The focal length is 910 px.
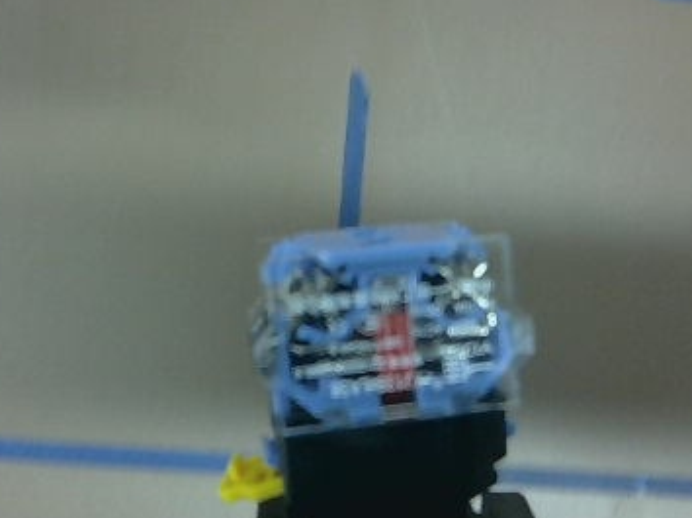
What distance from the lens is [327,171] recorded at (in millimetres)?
432

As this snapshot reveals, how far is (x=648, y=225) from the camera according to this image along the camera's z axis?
1.477 feet

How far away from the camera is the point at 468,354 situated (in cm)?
14.1

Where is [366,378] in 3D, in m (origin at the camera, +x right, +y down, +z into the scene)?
(0.003, 0.018, 0.139)

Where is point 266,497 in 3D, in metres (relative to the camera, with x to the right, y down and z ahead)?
(-0.013, 0.040, 0.153)

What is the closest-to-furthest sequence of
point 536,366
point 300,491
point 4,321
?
point 300,491 < point 4,321 < point 536,366

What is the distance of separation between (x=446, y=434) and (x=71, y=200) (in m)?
0.32

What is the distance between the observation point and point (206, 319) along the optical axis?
1.413ft

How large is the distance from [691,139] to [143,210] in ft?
0.88

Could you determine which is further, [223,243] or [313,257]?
[223,243]

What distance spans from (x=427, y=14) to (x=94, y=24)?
0.516ft

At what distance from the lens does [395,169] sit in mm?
435

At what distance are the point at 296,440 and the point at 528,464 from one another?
0.34 metres

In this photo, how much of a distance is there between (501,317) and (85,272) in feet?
1.04

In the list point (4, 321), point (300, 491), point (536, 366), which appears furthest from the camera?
point (536, 366)

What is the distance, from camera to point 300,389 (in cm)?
13.8

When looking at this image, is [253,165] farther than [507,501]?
Yes

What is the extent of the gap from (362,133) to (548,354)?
14.1 cm

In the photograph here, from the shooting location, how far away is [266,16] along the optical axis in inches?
16.71

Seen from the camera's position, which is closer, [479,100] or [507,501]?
[507,501]

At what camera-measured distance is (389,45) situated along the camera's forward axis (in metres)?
0.43

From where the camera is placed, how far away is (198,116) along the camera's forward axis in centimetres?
42.4

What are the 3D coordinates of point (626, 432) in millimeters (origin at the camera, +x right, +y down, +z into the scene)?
(138, 86, 456)
